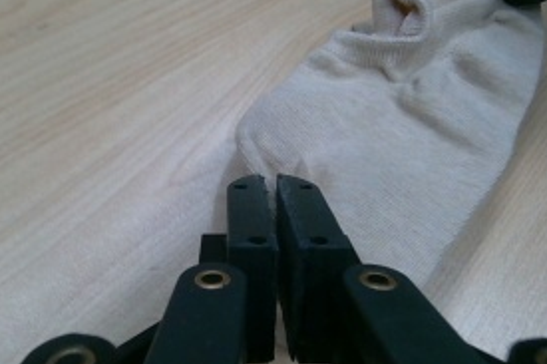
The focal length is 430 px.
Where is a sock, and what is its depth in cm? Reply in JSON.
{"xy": [388, 122], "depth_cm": 15.3}
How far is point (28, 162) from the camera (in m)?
0.164
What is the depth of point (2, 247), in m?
0.146
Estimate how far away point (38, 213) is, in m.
0.153
